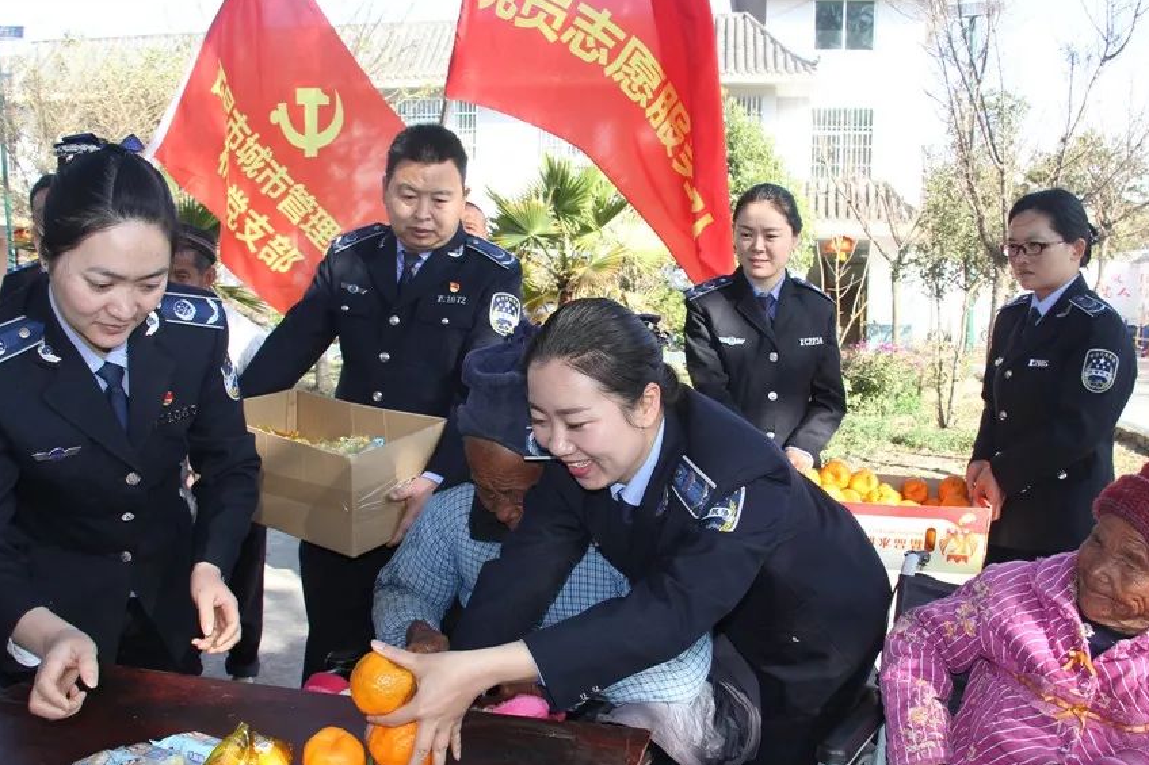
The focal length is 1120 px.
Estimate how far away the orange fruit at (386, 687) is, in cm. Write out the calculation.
Endpoints: (349, 684), (415, 684)
Physical span ≈ 9.5 cm
Span in the image = 415 - 349 = 66 px
Distance = focal length × physical span / span in the image = 1120 × 9.5 / 66 = 161.2 cm
